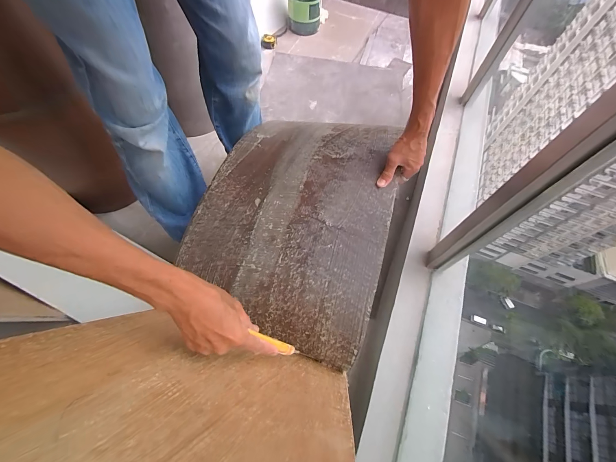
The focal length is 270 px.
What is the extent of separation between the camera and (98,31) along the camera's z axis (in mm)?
341

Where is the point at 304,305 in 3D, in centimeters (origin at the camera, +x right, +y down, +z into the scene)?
(-0.6, 12.8, 46.0)

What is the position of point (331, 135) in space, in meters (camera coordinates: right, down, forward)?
(0.053, -0.211, 0.591)

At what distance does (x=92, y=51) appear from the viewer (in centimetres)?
34.9

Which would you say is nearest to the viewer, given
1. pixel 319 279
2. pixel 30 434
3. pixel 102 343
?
pixel 30 434

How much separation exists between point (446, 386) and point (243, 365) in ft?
1.418

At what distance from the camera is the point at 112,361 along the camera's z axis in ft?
0.919

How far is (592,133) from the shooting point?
0.306 metres

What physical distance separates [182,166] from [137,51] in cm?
21.8

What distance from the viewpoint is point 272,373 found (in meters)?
0.391

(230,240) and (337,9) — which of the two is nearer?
(230,240)

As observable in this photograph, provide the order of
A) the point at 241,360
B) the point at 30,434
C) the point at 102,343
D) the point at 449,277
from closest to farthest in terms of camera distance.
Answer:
the point at 30,434 → the point at 102,343 → the point at 241,360 → the point at 449,277

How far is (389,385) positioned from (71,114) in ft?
3.116

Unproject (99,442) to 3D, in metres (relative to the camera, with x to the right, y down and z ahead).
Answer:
(-0.147, 0.149, 0.189)

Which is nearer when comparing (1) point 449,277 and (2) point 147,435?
(2) point 147,435

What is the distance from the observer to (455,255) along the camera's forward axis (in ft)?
1.960

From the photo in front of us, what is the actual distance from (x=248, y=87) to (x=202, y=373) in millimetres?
516

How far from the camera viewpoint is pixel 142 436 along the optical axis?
206 millimetres

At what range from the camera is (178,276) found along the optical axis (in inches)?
11.61

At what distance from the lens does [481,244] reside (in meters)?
0.548

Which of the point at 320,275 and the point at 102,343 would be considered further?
the point at 320,275

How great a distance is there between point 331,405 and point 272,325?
15.9 cm

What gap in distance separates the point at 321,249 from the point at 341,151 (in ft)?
0.711
